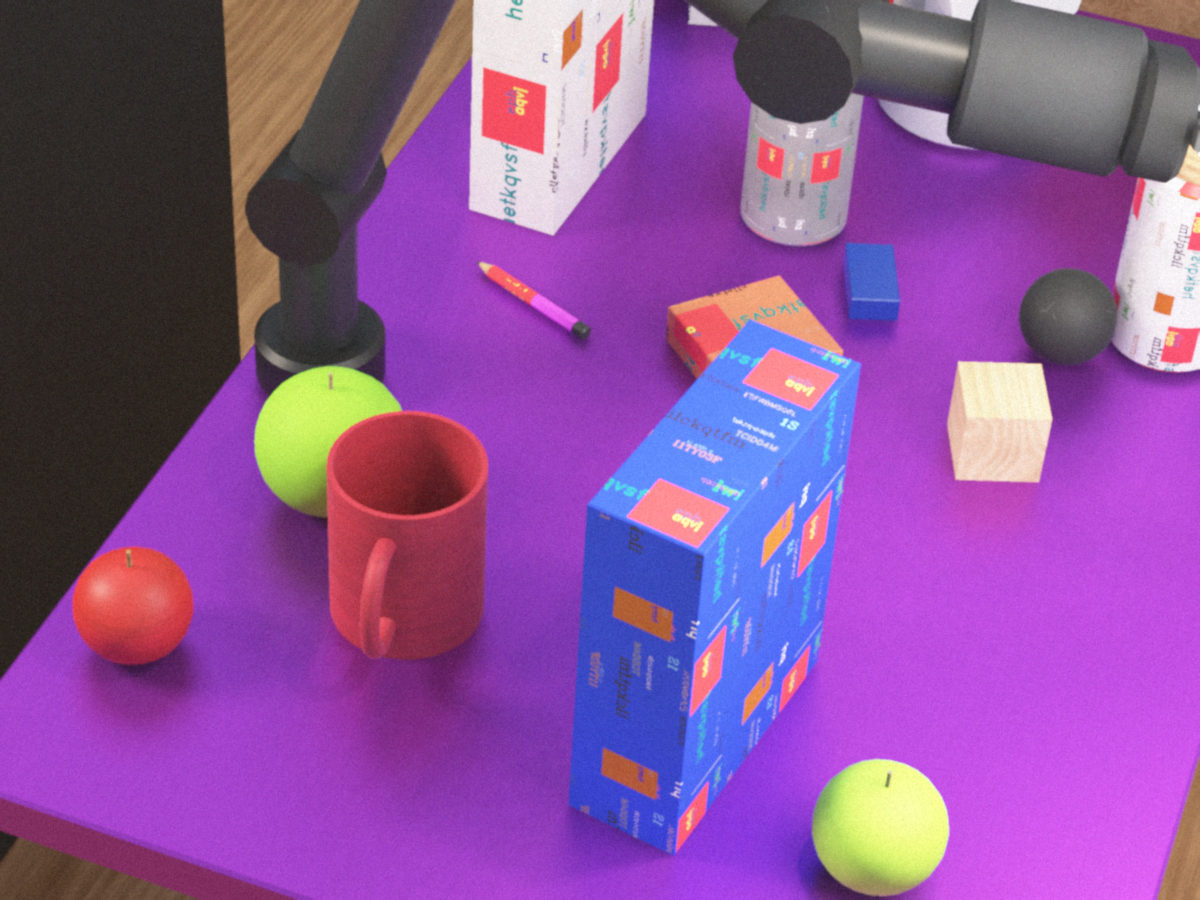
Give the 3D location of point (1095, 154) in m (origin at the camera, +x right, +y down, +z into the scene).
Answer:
(0.222, -0.132, 1.250)

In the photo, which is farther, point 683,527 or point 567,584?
point 567,584

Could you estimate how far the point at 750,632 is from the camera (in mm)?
1321

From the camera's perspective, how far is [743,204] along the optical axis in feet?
5.635

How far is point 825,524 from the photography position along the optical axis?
1.366 metres

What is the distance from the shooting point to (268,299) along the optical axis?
2.820 meters

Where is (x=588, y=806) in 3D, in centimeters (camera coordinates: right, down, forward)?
(-0.6, 17.4, 136.2)

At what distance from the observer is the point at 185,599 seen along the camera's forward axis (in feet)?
4.619

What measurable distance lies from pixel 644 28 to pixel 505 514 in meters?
0.383

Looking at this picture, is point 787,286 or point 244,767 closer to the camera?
point 244,767

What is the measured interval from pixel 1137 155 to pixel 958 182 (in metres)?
0.539

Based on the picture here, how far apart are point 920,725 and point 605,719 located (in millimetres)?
193

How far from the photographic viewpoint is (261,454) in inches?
58.37

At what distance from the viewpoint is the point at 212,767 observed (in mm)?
1378

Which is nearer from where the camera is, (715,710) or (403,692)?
(715,710)

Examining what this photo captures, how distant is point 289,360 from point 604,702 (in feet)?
1.137

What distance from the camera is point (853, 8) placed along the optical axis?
125.1 centimetres
